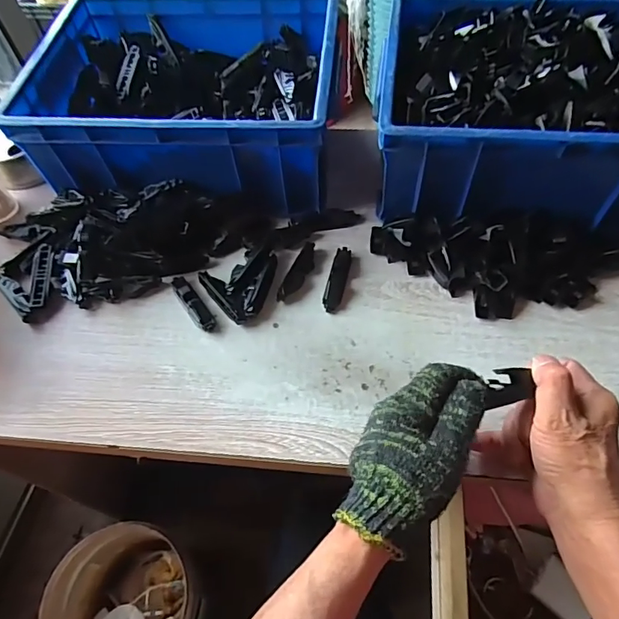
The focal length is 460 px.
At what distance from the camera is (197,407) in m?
0.430

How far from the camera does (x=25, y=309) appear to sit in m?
0.486

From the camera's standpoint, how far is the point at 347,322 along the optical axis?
47.6cm

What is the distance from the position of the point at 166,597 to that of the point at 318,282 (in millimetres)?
799

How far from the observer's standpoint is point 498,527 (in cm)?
47.3

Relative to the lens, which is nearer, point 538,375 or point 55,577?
point 538,375

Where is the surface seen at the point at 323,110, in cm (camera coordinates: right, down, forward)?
(1.3, -19.4, 46.2)

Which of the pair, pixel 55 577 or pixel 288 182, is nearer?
pixel 288 182

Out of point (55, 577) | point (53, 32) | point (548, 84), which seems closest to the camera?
point (548, 84)

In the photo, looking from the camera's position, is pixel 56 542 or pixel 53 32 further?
pixel 56 542

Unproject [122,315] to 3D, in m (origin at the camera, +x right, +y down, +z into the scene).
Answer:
(-0.201, 0.008, 0.495)

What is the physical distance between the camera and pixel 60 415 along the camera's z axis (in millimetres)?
436

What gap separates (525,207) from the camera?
486 millimetres

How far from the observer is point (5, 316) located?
505mm

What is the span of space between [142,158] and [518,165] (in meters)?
0.389

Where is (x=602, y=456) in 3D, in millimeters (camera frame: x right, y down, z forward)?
(199, 100, 301)

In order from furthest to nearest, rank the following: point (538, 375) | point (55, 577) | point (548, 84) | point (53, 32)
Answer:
point (55, 577) → point (53, 32) → point (548, 84) → point (538, 375)

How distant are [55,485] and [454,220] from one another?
2.642 ft

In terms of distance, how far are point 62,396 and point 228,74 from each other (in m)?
0.459

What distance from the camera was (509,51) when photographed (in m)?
0.501

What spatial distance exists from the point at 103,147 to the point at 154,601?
0.856 m

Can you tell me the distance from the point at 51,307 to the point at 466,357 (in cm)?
43.7

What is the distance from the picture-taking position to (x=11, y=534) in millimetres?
1002
